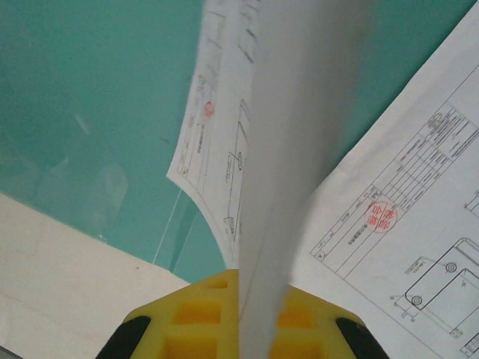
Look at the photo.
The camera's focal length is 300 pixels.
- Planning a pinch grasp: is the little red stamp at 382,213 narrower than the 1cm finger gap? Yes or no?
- No
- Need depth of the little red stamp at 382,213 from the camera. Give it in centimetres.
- 22cm
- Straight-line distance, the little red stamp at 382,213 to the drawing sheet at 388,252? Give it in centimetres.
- 3cm
